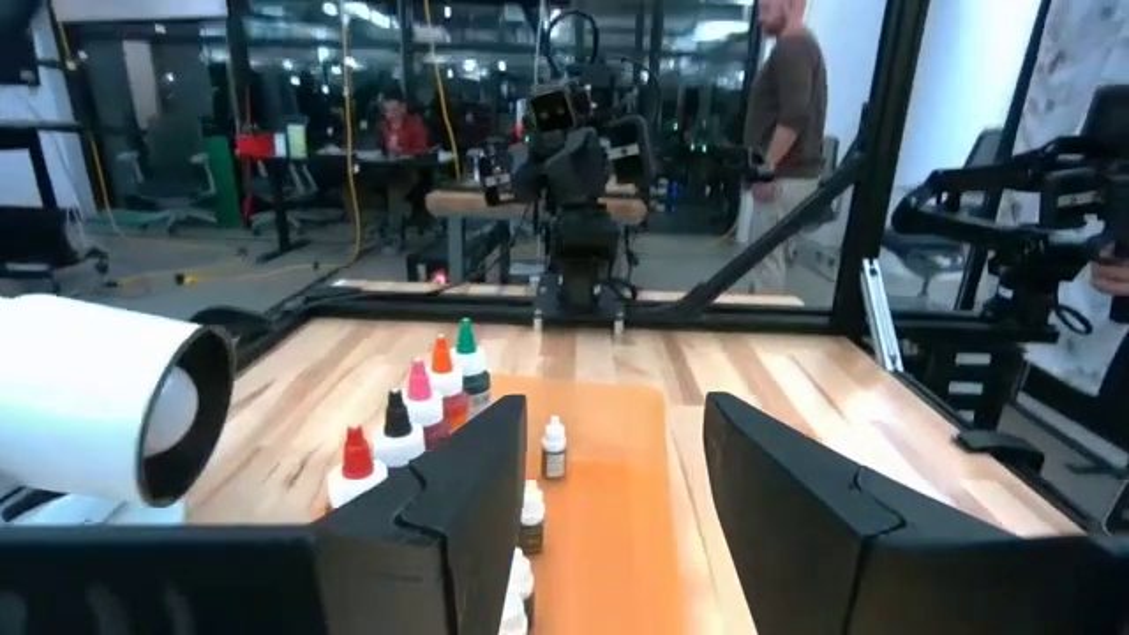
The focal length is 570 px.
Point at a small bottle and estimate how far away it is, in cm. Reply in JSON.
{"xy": [554, 441], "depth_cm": 43.8}
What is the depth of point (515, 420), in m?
0.09
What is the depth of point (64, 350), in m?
0.30
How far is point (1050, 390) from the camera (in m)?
2.37
